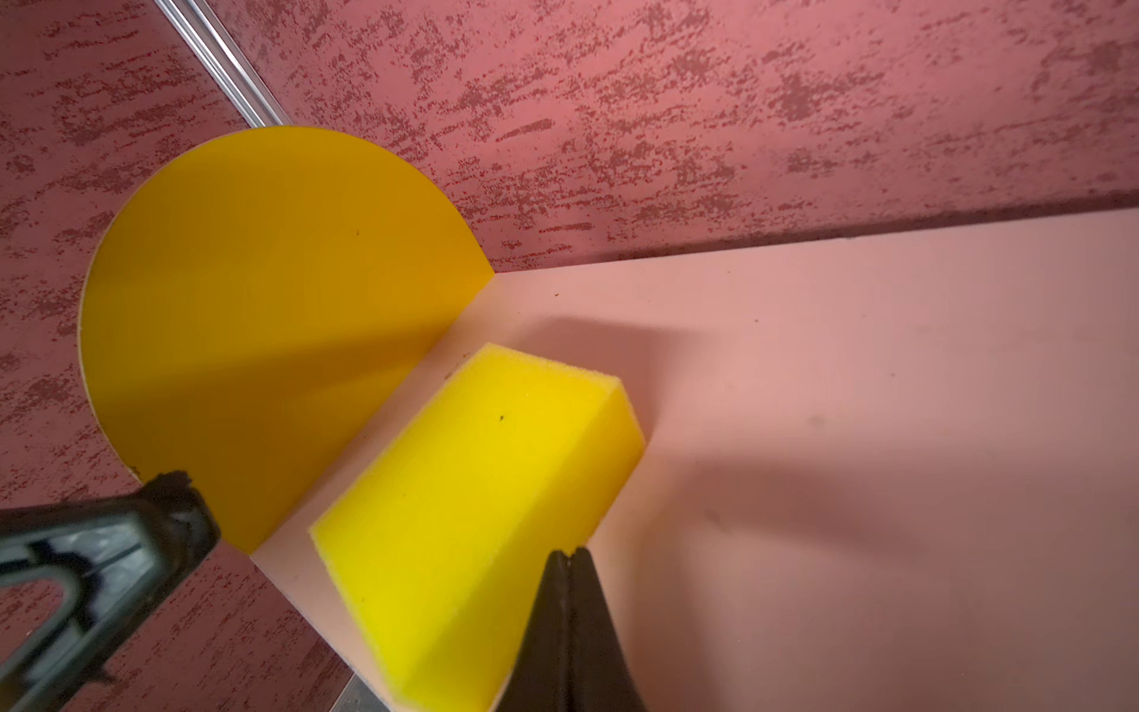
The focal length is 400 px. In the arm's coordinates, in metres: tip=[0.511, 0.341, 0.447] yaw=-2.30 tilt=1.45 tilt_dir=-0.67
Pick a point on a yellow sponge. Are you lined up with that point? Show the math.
Yellow sponge: pixel (474, 487)
Going straight down, the gripper lands at: (586, 609)
Gap right in the picture ≈ -0.020 m
Gap up in the picture ≈ 0.021 m
Picture right, in the arm's axes = (cos(yaw), sin(yaw)) = (cos(-2.30), sin(-2.30)) = (-0.666, -0.746)
Picture up, in the arm's axes = (-sin(yaw), cos(yaw)) = (0.746, -0.666)
Move = gap right × picture right + gap up × picture up = -0.020 × (-0.666, -0.746) + 0.021 × (0.746, -0.666) = (0.029, 0.001) m
Target = tip + move = (0.511, 0.341) + (0.029, 0.001) = (0.540, 0.342) m
Length of the move = √(0.029² + 0.001²) = 0.029 m
Lined up (within 0.02 m)? 0.029 ≥ 0.02, so no
